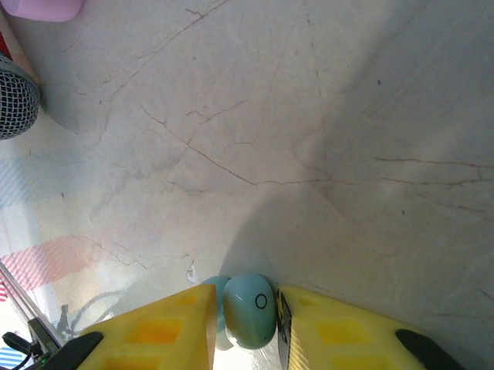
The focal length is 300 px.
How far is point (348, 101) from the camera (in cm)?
6.6
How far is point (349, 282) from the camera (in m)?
0.076
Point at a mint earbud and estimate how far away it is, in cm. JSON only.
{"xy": [249, 310], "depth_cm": 8.5}
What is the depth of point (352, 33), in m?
0.062
